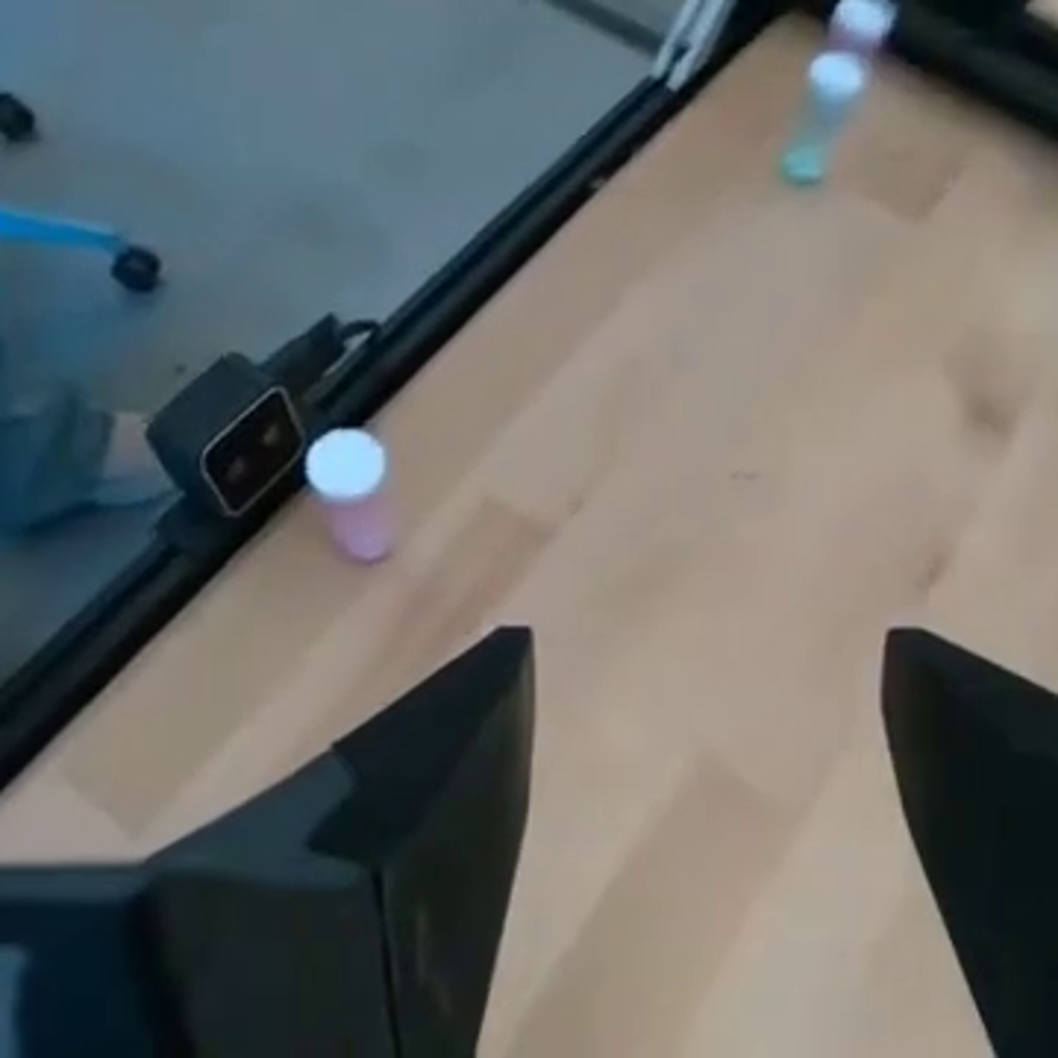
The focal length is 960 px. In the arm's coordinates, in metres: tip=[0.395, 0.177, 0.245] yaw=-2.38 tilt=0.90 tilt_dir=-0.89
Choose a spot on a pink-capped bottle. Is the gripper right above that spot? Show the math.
Pink-capped bottle: pixel (345, 489)
Going straight down, the gripper lands at: (572, 959)
Error right in the picture ≈ -0.086 m
Error up in the picture ≈ 0.137 m
Picture right, in the arm's axes = (cos(yaw), sin(yaw)) = (cos(-2.38), sin(-2.38)) = (-0.724, -0.690)
Picture up, in the arm's axes = (-sin(yaw), cos(yaw)) = (0.690, -0.724)
Move = error right * picture right + error up * picture up = -0.086 * (-0.724, -0.690) + 0.137 * (0.690, -0.724) = (0.157, -0.040) m
Goal = tip + move = (0.395, 0.177) + (0.157, -0.040) = (0.552, 0.137) m
Distance to move = sqrt(0.157^2 + (-0.040)^2) = 0.162 m
Lined up (within 0.02 m)? 0.162 >= 0.02, so no
